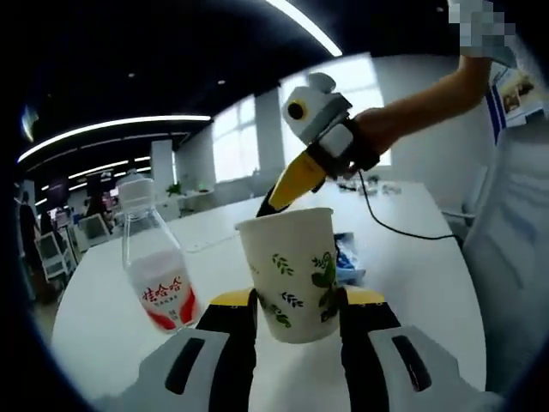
- Which one is more in the foreground, the surface at 205,188 or the surface at 358,108?
- the surface at 358,108
- Which one is more in the foreground, the surface at 318,63 or the surface at 160,112?
- the surface at 318,63
- Under 5.6 m from the camera, the surface at 187,192?
- yes
- Tell me how far into the scene the surface at 244,151 sits, measured from the camera. Give it in m.
- 3.61 m
- Say how far the surface at 244,151 is from the surface at 358,108. Give it in m.
- 2.41 m
- Camera distance of the surface at 232,112, in m?
- 3.60 m
